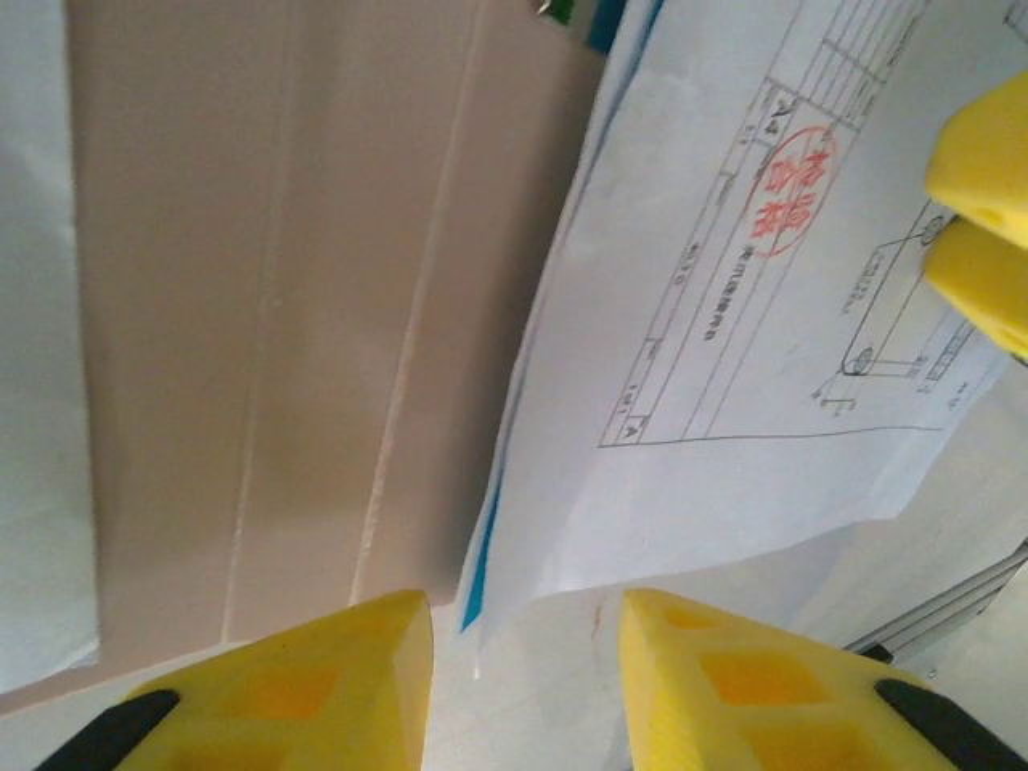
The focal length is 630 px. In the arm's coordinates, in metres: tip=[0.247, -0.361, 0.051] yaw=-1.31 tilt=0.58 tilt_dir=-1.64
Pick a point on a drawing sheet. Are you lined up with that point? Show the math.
Drawing sheet: pixel (757, 402)
Going straight down, the gripper lands at: (436, 495)
Offset right in the image ≈ 0.083 m
Offset up in the image ≈ -0.011 m (as if seen from straight overhead; perspective puts the point's pixel above the landing spot)
Image right, in the arm's axes = (cos(yaw), sin(yaw)) = (cos(-1.31), sin(-1.31)) = (0.258, -0.966)
Image up, in the arm's axes = (-sin(yaw), cos(yaw)) = (0.966, 0.258)
Move = offset right * image right + offset up * image up = 0.083 * (0.258, -0.966) + (-0.011) * (0.966, 0.258) = (0.011, -0.083) m
Goal = tip + move = (0.247, -0.361) + (0.011, -0.083) = (0.258, -0.444) m
Length of the move = sqrt(0.011^2 + (-0.083)^2) = 0.084 m
Lined up (within 0.02 m)? 0.084 >= 0.02, so no
